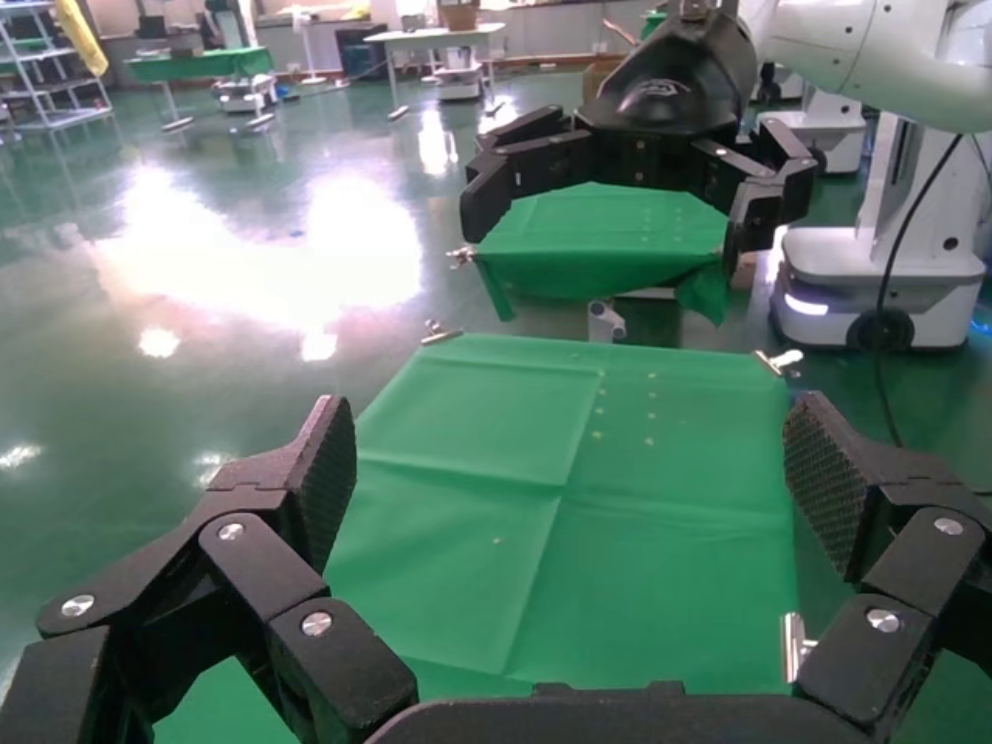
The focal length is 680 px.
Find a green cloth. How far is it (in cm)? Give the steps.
Position in the image: (225, 62)
Edge pixels: (133, 70), (270, 60)
Apparent span = sqrt((270 - 133)^2 + (70 - 60)^2) = 137 px
Actual span: about 120.6 cm
Distance from the camera = focal length * actual span / apparent span = 680 * 120.6 / 137 = 598.6 cm
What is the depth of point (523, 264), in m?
1.471
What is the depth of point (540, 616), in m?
0.651
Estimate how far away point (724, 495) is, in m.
0.783
